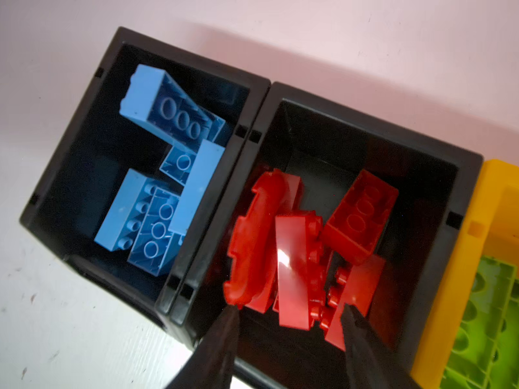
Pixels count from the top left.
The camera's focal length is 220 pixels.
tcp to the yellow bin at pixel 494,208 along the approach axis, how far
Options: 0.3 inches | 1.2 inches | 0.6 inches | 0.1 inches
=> 1.2 inches
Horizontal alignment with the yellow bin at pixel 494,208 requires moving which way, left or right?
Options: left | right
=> right
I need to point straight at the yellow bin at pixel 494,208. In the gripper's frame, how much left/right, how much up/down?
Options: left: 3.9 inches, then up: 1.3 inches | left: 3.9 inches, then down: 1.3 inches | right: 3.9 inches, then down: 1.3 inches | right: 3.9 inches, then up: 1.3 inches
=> right: 3.9 inches, then up: 1.3 inches
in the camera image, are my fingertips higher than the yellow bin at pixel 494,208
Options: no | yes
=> no
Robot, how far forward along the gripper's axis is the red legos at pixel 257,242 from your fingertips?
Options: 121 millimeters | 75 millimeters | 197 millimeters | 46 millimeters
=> 46 millimeters
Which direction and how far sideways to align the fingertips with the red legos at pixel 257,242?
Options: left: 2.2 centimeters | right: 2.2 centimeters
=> left: 2.2 centimeters
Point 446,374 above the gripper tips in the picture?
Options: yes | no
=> no
